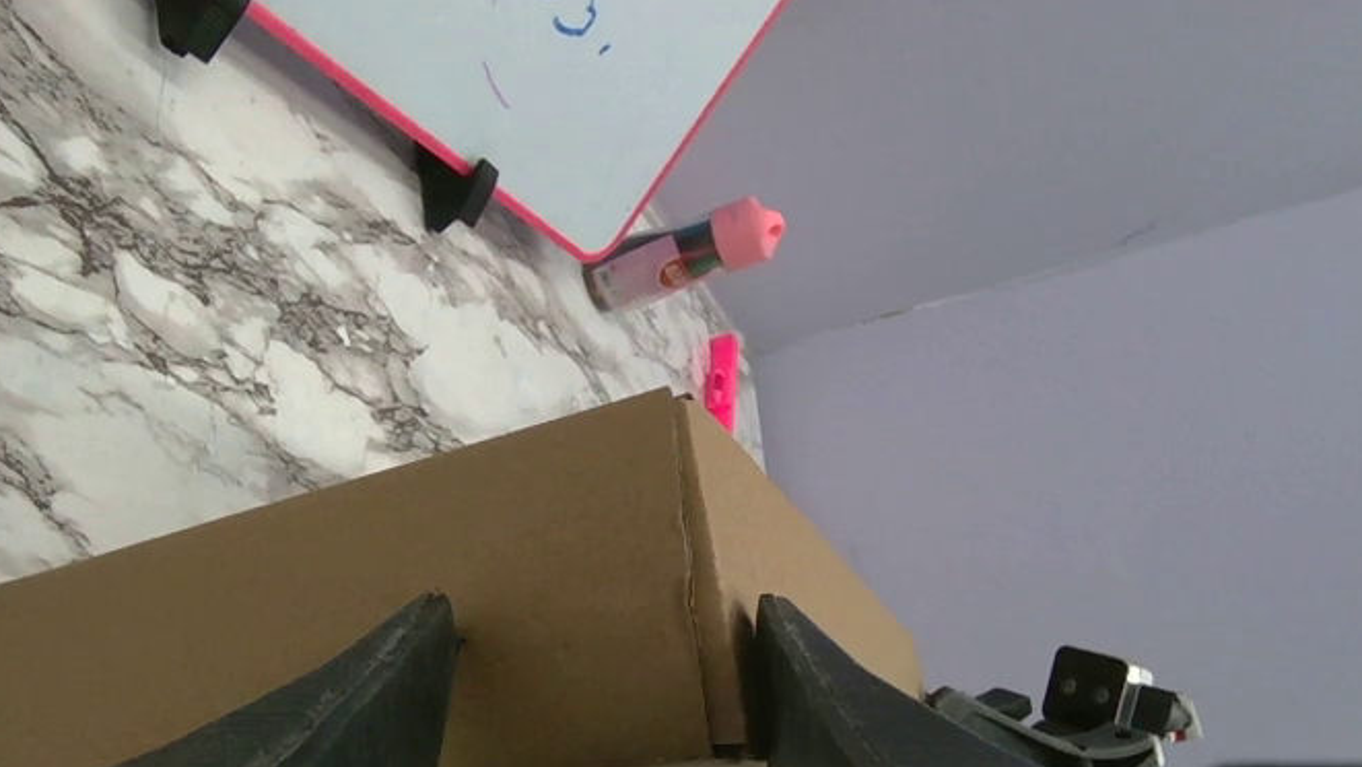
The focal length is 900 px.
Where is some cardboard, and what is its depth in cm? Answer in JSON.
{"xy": [604, 532], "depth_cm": 14.4}
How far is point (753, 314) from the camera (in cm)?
97.9
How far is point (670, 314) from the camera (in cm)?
77.3
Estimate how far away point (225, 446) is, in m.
0.290
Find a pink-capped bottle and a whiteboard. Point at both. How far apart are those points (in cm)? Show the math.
Pink-capped bottle: at (660, 262), depth ≈ 58.6 cm
Whiteboard: at (563, 87), depth ≈ 43.3 cm
Difference across the image ≈ 6.8 cm
Depth difference = 58.6 - 43.3 = 15.3 cm
Total distance = sqrt(difference across the image^2 + depth difference^2) = sqrt(6.8^2 + 15.3^2) = 16.7 cm
